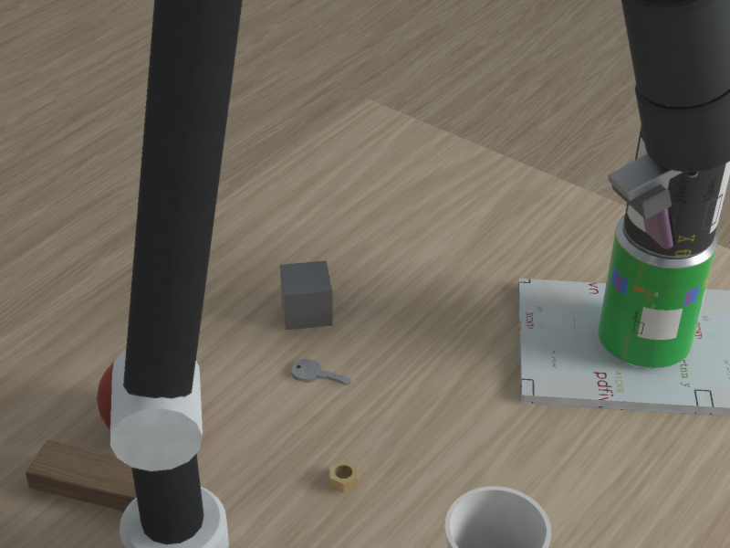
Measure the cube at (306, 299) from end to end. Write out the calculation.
Real size ≈ 5.3 cm
Edge pixels: (303, 262), (309, 327)
Size in pixels = sqrt((309 - 303)^2 + (327 - 262)^2) = 65 px
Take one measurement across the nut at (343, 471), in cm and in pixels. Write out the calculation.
Real size ≈ 2.3 cm
Edge pixels: (343, 460), (343, 492)
Size in pixels = 492 - 460 = 32 px
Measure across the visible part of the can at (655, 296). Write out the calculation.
Real size ≈ 7.2 cm
Edge pixels: (606, 285), (701, 307)
Size in pixels = sqrt((701 - 606)^2 + (307 - 285)^2) = 98 px
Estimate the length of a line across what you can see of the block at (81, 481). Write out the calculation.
Real size ≈ 3.5 cm
Edge pixels: (77, 498), (89, 451)
Size in pixels = sqrt((89 - 77)^2 + (498 - 451)^2) = 49 px
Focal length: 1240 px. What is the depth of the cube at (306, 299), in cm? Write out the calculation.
Depth = focal length * real size / size in pixels = 1240 * 5.3 / 65 = 101.1 cm
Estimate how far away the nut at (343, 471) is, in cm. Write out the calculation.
Depth = focal length * real size / size in pixels = 1240 * 2.3 / 32 = 89.1 cm
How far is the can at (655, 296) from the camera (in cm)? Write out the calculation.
Depth = focal length * real size / size in pixels = 1240 * 7.2 / 98 = 91.1 cm
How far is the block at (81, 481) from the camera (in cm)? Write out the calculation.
Depth = focal length * real size / size in pixels = 1240 * 3.5 / 49 = 88.6 cm
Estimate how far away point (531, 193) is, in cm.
115.6
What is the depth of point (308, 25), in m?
3.25
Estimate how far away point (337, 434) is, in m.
0.92
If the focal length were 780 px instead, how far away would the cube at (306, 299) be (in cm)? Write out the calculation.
Depth = focal length * real size / size in pixels = 780 * 5.3 / 65 = 63.6 cm
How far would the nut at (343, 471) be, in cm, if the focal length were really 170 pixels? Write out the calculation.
Depth = focal length * real size / size in pixels = 170 * 2.3 / 32 = 12.2 cm
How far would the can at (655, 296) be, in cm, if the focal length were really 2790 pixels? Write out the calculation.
Depth = focal length * real size / size in pixels = 2790 * 7.2 / 98 = 205.0 cm
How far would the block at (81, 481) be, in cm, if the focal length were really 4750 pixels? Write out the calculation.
Depth = focal length * real size / size in pixels = 4750 * 3.5 / 49 = 339.3 cm
